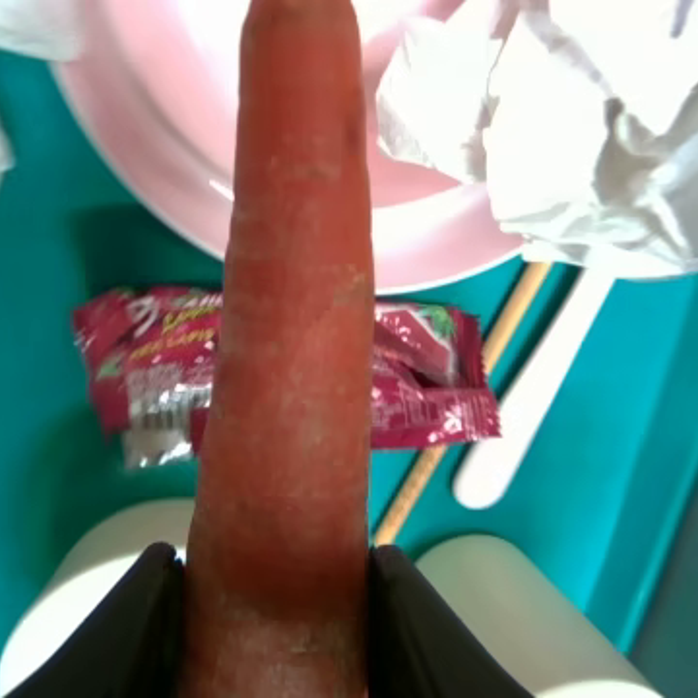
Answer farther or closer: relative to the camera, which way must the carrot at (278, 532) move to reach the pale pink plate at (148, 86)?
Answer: farther
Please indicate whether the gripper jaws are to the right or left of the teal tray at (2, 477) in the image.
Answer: right
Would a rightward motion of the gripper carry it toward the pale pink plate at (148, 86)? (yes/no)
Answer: No.
